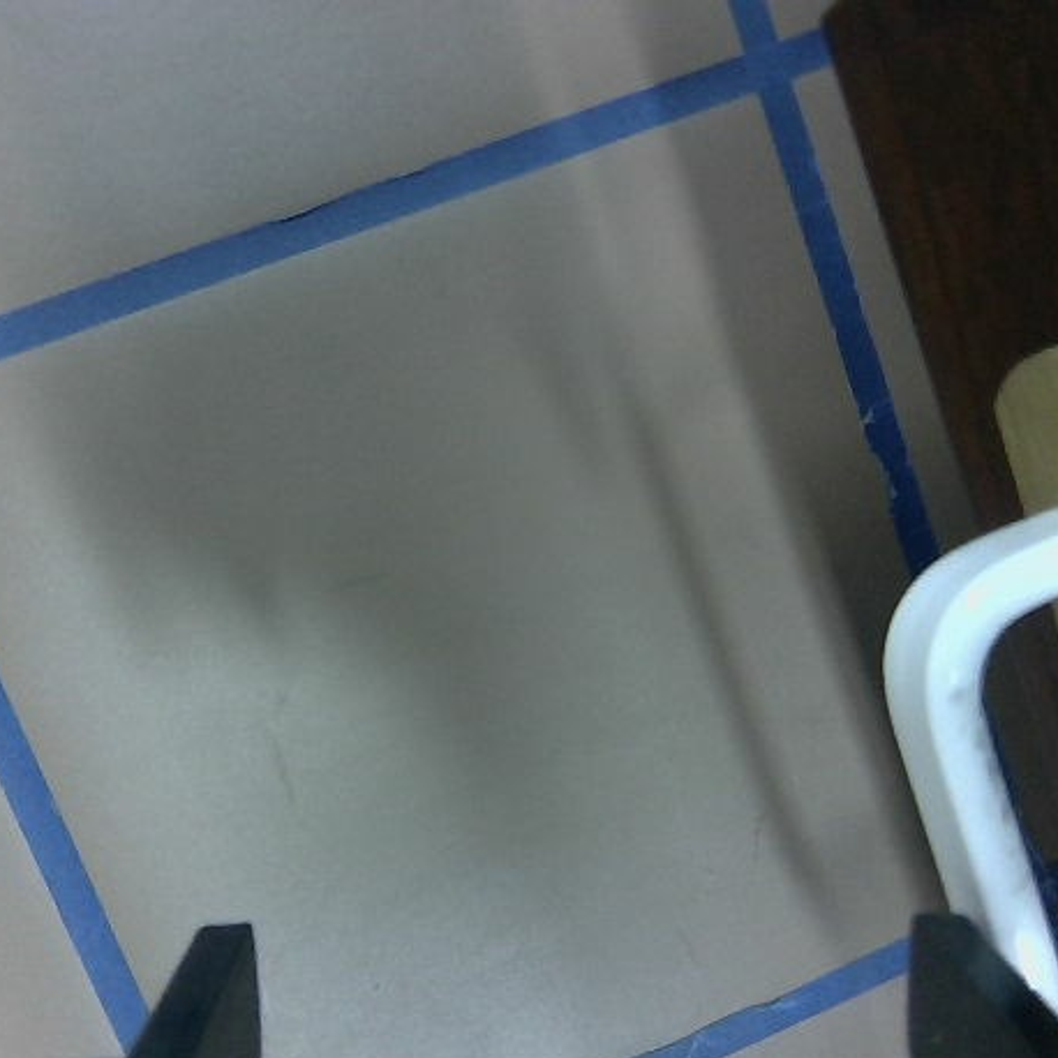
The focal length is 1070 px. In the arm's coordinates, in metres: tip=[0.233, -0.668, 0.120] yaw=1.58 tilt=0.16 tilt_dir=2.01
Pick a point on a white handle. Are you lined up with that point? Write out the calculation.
White handle: at (1038, 560)
Going straight down, the gripper lands at: (476, 756)
Error right in the image ≈ 0.067 m
Error up in the image ≈ 0.055 m
Image right, in the arm's axes = (cos(yaw), sin(yaw)) = (cos(1.58), sin(1.58)) = (-0.009, 1.000)
Image up, in the arm's axes = (-sin(yaw), cos(yaw)) = (-1.000, -0.009)
Move = error right * image right + error up * image up = 0.067 * (-0.009, 1.000) + 0.055 * (-1.000, -0.009) = (-0.056, 0.067) m
Goal = tip + move = (0.233, -0.668) + (-0.056, 0.067) = (0.177, -0.601) m
Distance to move = sqrt((-0.056)^2 + 0.067^2) = 0.087 m
Lined up (within 0.02 m)? 0.087 >= 0.02, so no
